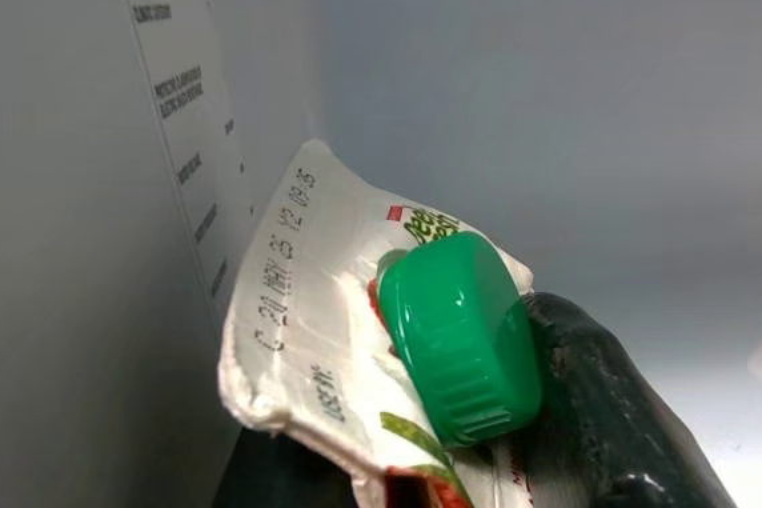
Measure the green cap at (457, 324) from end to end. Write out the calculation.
Real size ≈ 2.8 cm
Edge pixels: (430, 243), (494, 435)
Size in pixels = √((494 - 430)² + (435 - 243)²) = 202 px
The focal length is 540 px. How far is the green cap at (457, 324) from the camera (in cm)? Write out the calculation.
Distance = focal length × real size / size in pixels = 540 × 2.8 / 202 = 7.5 cm
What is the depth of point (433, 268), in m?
0.07
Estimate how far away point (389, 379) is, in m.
0.07
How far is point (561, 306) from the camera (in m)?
0.08
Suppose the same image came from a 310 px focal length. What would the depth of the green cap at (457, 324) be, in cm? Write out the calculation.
Distance = focal length × real size / size in pixels = 310 × 2.8 / 202 = 4.3 cm
